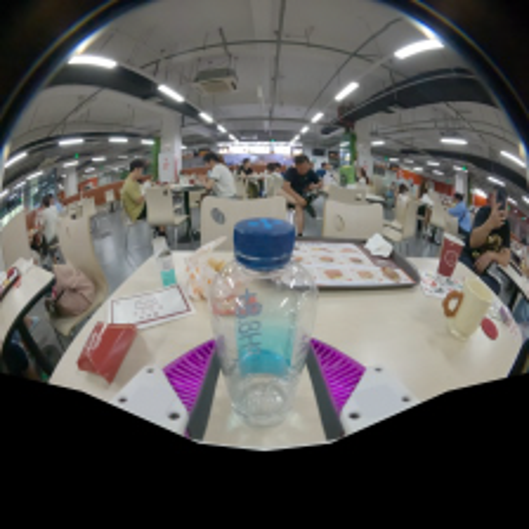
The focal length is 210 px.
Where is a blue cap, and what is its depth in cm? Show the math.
Pixel: (260, 244)
Edge pixels: (234, 244), (294, 244)
Apparent span = 294 - 234 = 60 px
Physical span ≈ 2.6 cm
Distance from the camera = focal length · physical span / apparent span = 210 · 2.6 / 60 = 9.1 cm
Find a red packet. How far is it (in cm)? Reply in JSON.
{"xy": [109, 355], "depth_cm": 20.1}
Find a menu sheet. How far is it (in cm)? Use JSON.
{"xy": [348, 265], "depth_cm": 50.3}
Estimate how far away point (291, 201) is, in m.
2.386
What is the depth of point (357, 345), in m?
0.276
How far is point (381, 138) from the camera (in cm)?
551.7
